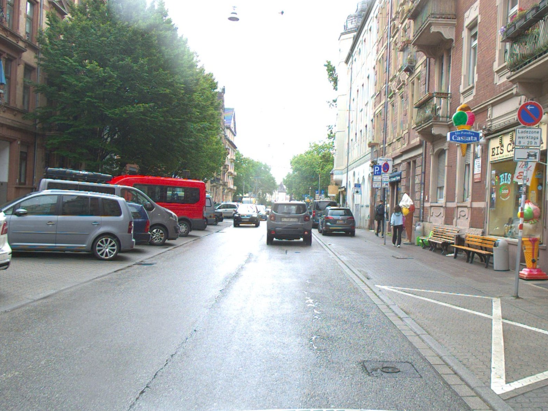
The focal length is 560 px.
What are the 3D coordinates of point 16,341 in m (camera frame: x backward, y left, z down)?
(-6.18, 2.80, 1.41)

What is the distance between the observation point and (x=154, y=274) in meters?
12.2

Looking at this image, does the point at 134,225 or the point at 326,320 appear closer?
the point at 326,320

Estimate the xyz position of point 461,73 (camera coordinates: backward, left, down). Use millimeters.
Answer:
(-19103, -6503, -4353)

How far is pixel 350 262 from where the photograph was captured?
49.5 feet

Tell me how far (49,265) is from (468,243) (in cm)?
1212

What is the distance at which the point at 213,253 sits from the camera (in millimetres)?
17599

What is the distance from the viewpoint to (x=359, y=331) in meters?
6.73

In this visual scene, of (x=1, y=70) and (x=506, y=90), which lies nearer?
(x=506, y=90)

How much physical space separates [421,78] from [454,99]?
4.97m

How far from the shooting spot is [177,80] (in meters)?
28.7

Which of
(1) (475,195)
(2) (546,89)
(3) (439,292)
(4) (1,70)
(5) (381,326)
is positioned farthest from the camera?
(4) (1,70)

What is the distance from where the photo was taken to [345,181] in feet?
180

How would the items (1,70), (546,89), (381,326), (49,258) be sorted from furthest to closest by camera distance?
(1,70) → (49,258) → (546,89) → (381,326)

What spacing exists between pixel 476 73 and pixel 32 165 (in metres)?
24.4

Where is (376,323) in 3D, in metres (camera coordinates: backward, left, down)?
(-7.34, -1.35, 1.49)

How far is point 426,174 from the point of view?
76.9ft

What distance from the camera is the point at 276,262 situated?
1498 centimetres

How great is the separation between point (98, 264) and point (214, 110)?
29.3m

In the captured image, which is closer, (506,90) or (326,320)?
(326,320)

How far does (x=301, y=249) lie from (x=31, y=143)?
19.3 meters

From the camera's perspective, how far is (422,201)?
23475 mm

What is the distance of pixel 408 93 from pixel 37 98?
66.6ft
